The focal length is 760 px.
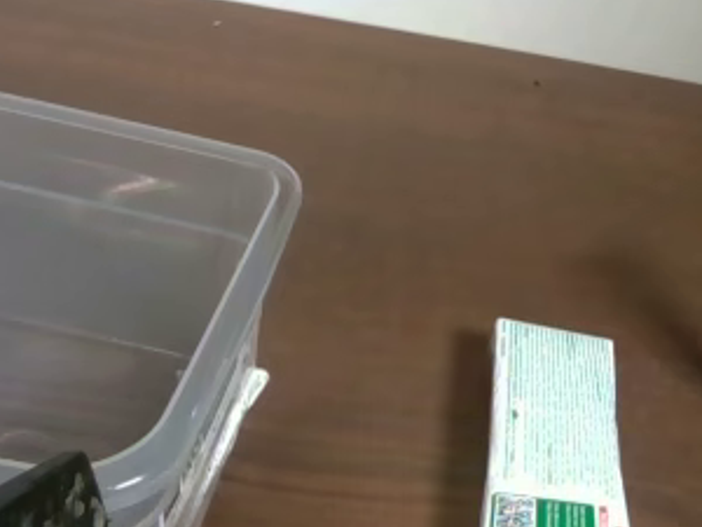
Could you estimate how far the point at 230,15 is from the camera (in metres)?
0.57

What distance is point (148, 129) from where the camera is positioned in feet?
0.85

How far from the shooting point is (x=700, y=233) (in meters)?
0.43

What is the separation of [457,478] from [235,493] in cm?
7.9

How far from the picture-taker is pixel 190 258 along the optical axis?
28.0cm

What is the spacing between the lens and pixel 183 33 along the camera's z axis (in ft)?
1.76

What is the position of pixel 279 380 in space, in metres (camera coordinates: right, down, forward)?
(-0.027, 0.046, 0.314)

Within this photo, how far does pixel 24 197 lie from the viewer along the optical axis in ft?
0.91

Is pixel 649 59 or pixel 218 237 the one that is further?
pixel 649 59

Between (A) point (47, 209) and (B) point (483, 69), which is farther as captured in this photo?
(B) point (483, 69)

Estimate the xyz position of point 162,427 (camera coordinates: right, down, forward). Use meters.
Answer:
(-0.040, 0.036, 0.178)

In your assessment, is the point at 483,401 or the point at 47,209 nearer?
the point at 47,209

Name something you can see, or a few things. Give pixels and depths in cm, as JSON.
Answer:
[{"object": "container", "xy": [8, 242], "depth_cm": 29.2}]

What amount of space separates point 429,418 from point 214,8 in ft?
1.29

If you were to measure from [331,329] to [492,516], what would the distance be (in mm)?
121

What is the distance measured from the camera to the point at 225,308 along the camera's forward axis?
0.20 meters

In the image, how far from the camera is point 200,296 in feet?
0.95

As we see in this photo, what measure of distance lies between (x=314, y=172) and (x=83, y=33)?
20.5 cm
